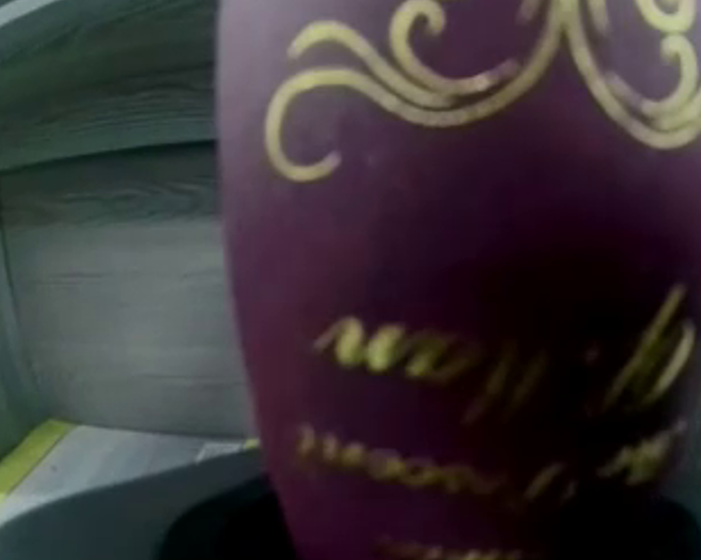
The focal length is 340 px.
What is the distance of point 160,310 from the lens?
28.7cm

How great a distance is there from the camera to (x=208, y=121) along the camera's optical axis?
0.761ft

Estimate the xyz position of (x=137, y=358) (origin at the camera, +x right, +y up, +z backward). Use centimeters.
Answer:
(-19.3, -7.0, -29.9)

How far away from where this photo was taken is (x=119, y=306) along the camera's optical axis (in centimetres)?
28.7

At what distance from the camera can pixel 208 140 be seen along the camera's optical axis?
23.8cm

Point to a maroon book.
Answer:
[488, 142]

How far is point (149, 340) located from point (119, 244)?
8.4cm

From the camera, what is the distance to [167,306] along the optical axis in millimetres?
285

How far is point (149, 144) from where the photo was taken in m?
0.242

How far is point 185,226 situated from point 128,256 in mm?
60

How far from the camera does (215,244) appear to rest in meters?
0.271

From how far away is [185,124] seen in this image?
0.234 meters

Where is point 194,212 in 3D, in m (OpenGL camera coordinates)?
(-0.122, 0.050, -0.264)

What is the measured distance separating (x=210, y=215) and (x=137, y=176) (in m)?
0.070
